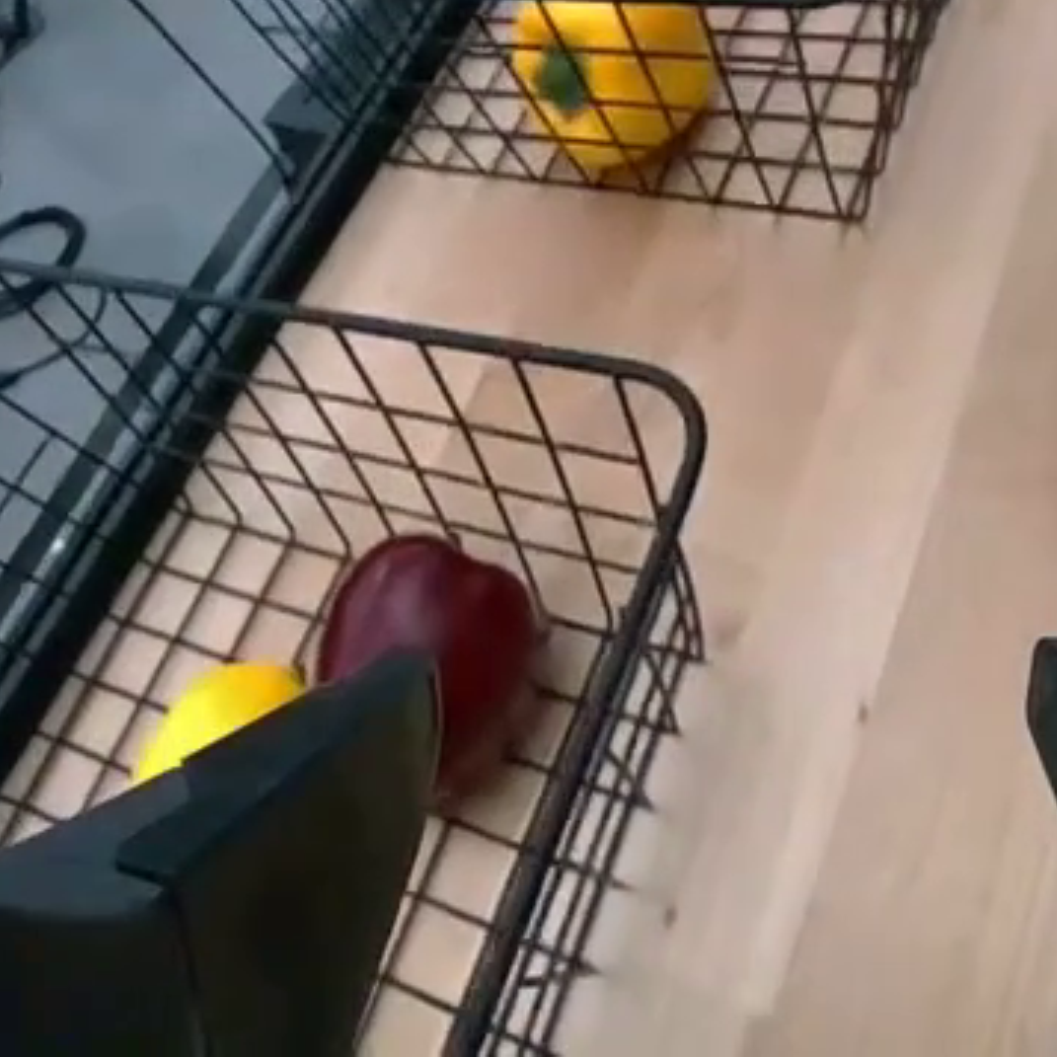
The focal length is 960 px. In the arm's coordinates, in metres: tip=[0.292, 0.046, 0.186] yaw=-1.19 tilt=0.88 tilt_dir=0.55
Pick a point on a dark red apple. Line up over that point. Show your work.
Dark red apple: at (421, 599)
Going straight down, the gripper lands at: (822, 921)
Error right in the picture ≈ -0.104 m
Error up in the picture ≈ 0.084 m
Picture right, in the arm's axes = (cos(yaw), sin(yaw)) = (cos(-1.19), sin(-1.19)) = (0.372, -0.928)
Picture up, in the arm's axes = (-sin(yaw), cos(yaw)) = (0.928, 0.372)
Move = error right × picture right + error up × picture up = -0.104 × (0.372, -0.928) + 0.084 × (0.928, 0.372) = (0.039, 0.128) m
Goal = tip + move = (0.292, 0.046) + (0.039, 0.128) = (0.331, 0.174) m
Distance to move = √(0.039² + 0.128²) = 0.134 m
Lined up before moving (within 0.02 m)? 0.134 ≥ 0.02, so no
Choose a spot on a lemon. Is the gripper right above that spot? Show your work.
Lemon: at (238, 691)
Going straight down, the gripper lands at: (822, 921)
Error right in the picture ≈ -0.169 m
Error up in the picture ≈ 0.065 m
Picture right, in the arm's axes = (cos(yaw), sin(yaw)) = (cos(-1.19), sin(-1.19)) = (0.372, -0.928)
Picture up, in the arm's axes = (-sin(yaw), cos(yaw)) = (0.928, 0.372)
Move = error right × picture right + error up × picture up = -0.169 × (0.372, -0.928) + 0.065 × (0.928, 0.372) = (-0.003, 0.181) m
Goal = tip + move = (0.292, 0.046) + (-0.003, 0.181) = (0.289, 0.227) m
Distance to move = √((-0.003)² + 0.181²) = 0.181 m
Lined up (within 0.02 m)? 0.181 ≥ 0.02, so no
